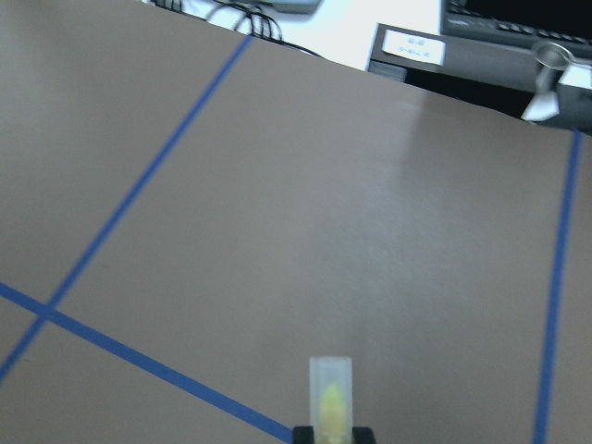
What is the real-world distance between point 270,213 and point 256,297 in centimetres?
8.8

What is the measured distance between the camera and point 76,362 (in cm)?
34.8

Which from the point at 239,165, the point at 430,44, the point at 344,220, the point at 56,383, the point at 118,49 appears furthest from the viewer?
the point at 430,44

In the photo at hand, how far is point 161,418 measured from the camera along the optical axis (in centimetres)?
32.9

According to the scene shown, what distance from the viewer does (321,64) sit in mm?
533

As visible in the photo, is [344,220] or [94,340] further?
[344,220]

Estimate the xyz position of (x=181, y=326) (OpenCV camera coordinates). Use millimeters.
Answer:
(-98, 91, 365)

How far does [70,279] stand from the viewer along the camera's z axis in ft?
1.26

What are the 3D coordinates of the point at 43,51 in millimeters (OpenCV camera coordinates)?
(-316, -212, 532)

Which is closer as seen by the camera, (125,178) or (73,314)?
(73,314)

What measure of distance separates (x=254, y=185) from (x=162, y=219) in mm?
98

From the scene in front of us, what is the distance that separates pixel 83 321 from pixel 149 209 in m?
0.12

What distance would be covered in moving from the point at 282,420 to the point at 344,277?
13.2 centimetres

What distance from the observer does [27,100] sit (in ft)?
1.61

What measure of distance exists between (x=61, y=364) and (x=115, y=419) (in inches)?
2.59

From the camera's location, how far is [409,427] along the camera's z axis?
33.0 cm

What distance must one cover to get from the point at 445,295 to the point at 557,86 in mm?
340

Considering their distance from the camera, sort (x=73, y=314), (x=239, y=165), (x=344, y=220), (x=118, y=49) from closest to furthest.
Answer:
(x=73, y=314)
(x=344, y=220)
(x=239, y=165)
(x=118, y=49)

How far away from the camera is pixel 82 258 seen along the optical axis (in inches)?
15.52

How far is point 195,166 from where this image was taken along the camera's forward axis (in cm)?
45.0

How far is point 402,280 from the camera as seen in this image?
1.282 ft

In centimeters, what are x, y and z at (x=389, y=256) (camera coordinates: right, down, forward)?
(8.8, 3.4, 40.2)
